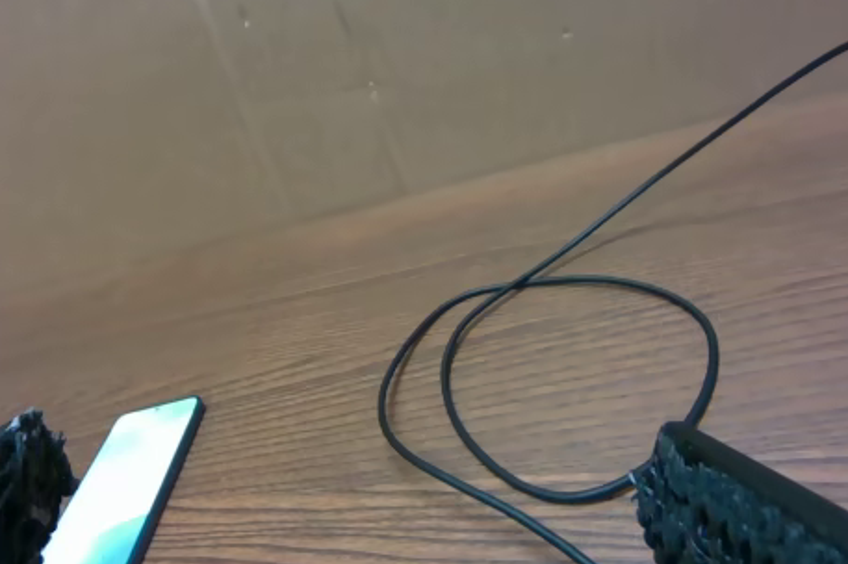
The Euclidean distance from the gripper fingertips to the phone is 34 cm.
